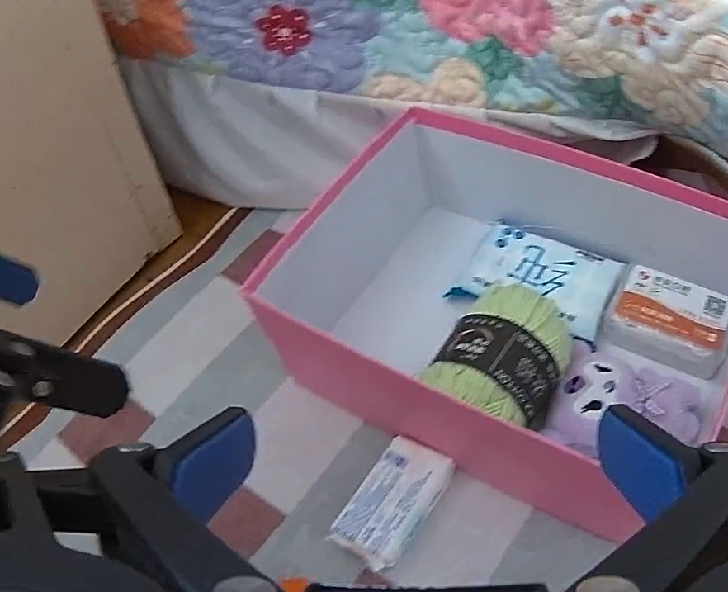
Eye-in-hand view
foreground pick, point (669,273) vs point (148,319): point (669,273)
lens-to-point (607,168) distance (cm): 38.6
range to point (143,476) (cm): 8.0
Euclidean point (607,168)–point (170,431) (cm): 36.8
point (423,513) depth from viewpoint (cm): 36.2
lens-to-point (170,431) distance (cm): 44.3
